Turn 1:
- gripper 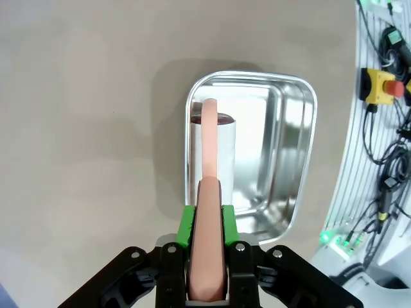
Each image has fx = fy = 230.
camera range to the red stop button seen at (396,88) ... 0.356 m.
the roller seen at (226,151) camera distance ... 0.190 m.
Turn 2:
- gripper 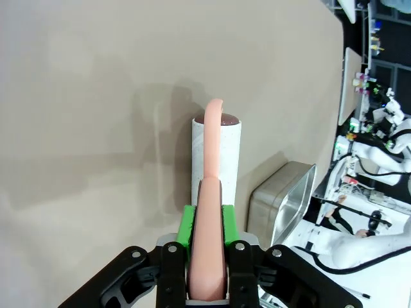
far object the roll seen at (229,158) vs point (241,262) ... The roll seen at (229,158).
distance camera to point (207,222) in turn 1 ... 0.123 m.
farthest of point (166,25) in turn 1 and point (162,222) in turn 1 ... Point (162,222) in turn 1.
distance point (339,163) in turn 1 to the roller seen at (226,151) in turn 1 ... 0.226 m.
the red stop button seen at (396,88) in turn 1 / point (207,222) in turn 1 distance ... 0.500 m.
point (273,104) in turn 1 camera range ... 0.256 m.
